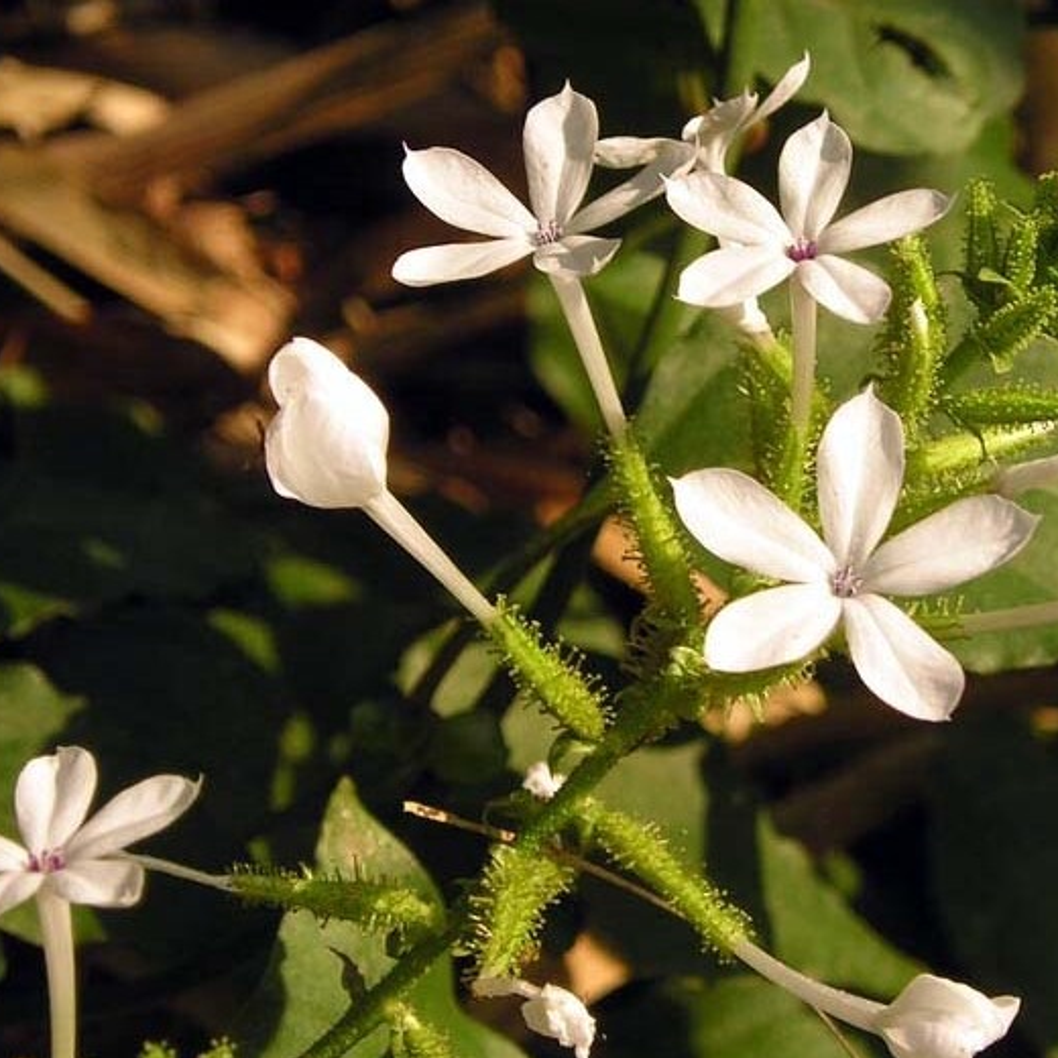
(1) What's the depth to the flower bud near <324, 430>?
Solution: It's roughly 18.8 cm from the lens.
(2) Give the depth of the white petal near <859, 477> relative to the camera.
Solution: Somewhere near 18.4 cm.
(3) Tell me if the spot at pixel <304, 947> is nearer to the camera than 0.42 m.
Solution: Yes.
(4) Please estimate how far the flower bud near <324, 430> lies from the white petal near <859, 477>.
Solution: I get 3.6 cm.
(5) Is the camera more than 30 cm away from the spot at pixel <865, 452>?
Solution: No.
